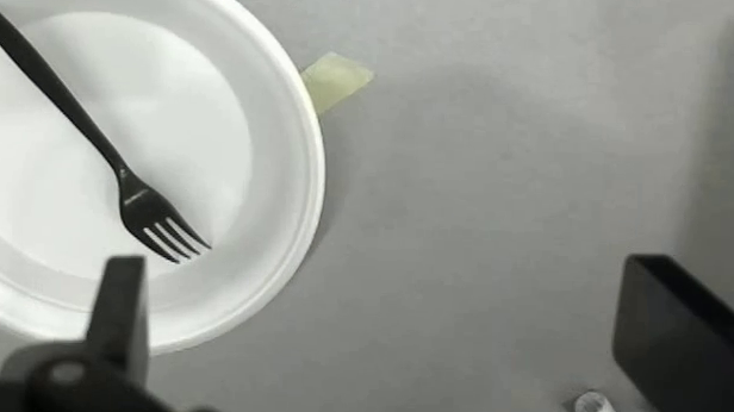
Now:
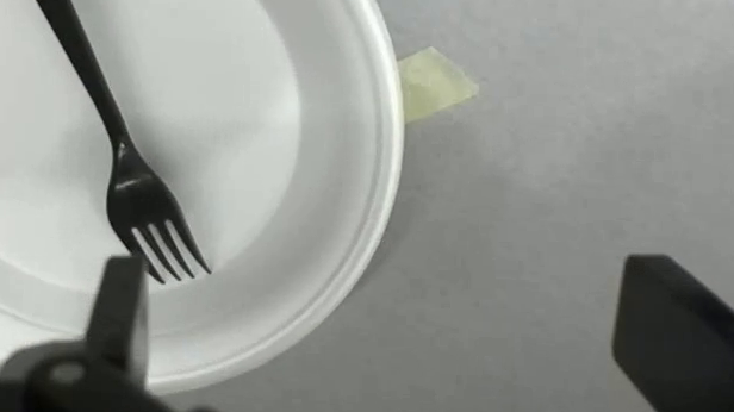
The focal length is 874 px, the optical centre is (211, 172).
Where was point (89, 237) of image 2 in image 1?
[109, 238]
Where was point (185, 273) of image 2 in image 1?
[191, 252]
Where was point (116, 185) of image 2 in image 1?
[124, 200]
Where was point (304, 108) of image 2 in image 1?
[247, 117]
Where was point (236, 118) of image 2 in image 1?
[200, 134]
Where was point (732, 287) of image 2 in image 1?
[604, 179]
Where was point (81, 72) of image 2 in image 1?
[78, 124]
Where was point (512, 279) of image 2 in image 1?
[437, 207]
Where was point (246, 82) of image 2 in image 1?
[200, 107]
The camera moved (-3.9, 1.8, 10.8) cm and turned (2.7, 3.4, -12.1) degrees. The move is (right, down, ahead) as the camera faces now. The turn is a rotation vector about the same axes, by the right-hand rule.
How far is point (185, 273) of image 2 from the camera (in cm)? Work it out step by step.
Match in image 1: (191, 252)
Lens distortion: small
Corrected for the turn = (191, 252) rotated by (-2.7, -3.4, 12.1) degrees = (118, 282)
Parallax in x = 118 - 185 = -67 px
Pixels from centre = 118 - 211 = -93 px
Depth = (focal length × move right - pixels from centre × move ahead) / parallax = (874 × (-3.9) - (-93) × 10.8) / (-67) = (-3408.6 - (-1004.4)) / (-67) = -2404.2 / (-67) = 35.9 cm
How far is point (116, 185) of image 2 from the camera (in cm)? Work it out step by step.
Match in image 1: (124, 200)
Lens distortion: small
Corrected for the turn = (124, 200) rotated by (-2.7, -3.4, 12.1) degrees = (63, 217)
Parallax in x = 63 - 116 = -53 px
Pixels from centre = 63 - 211 = -148 px
Depth = (focal length × move right - pixels from centre × move ahead) / parallax = (874 × (-3.9) - (-148) × 10.8) / (-53) = (-3408.6 - (-1598.4)) / (-53) = -1810.2 / (-53) = 34.2 cm
